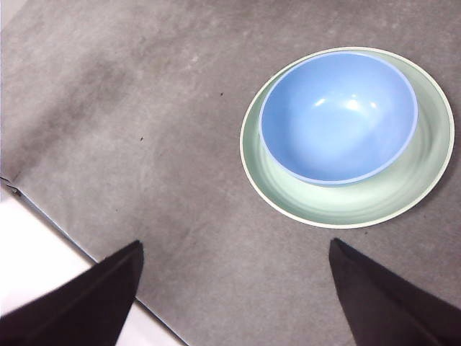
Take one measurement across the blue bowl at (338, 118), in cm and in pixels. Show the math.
Actual size ≈ 14.1 cm
Edges: (259, 118), (416, 118)
Apparent size = 416 − 259 = 157 px
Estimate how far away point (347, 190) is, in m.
0.320
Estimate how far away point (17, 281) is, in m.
0.407
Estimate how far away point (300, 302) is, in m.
0.299
